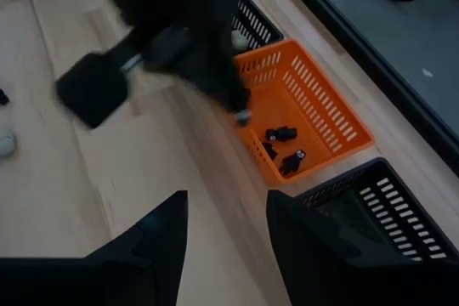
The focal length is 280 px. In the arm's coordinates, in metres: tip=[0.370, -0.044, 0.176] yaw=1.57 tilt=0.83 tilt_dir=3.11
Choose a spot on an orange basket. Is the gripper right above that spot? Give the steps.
Orange basket: pixel (297, 101)
Where the gripper would land: (203, 258)
Offset right in the image: about 0.120 m
Offset up in the image: about 0.186 m
Image right, in the arm's axes = (cos(yaw), sin(yaw)) = (cos(1.57), sin(1.57)) = (0.001, 1.000)
Image up, in the arm's axes = (-sin(yaw), cos(yaw)) = (-1.000, 0.001)
Move = offset right * image right + offset up * image up = 0.120 * (0.001, 1.000) + 0.186 * (-1.000, 0.001) = (-0.186, 0.120) m
Target = tip + move = (0.370, -0.044) + (-0.186, 0.120) = (0.184, 0.076) m
Distance to move = sqrt((-0.186)^2 + 0.120^2) = 0.221 m
Lined up (within 0.02 m)? 0.221 >= 0.02, so no
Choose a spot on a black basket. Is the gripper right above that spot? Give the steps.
Black basket: pixel (262, 34)
Where the gripper would land: (203, 258)
Offset right in the image: about 0.075 m
Offset up in the image: about 0.268 m
Image right, in the arm's axes = (cos(yaw), sin(yaw)) = (cos(1.57), sin(1.57)) = (0.001, 1.000)
Image up, in the arm's axes = (-sin(yaw), cos(yaw)) = (-1.000, 0.001)
Move = offset right * image right + offset up * image up = 0.075 * (0.001, 1.000) + 0.268 * (-1.000, 0.001) = (-0.268, 0.075) m
Target = tip + move = (0.370, -0.044) + (-0.268, 0.075) = (0.102, 0.031) m
Distance to move = sqrt((-0.268)^2 + 0.075^2) = 0.278 m
Lined up (within 0.02 m)? 0.278 >= 0.02, so no
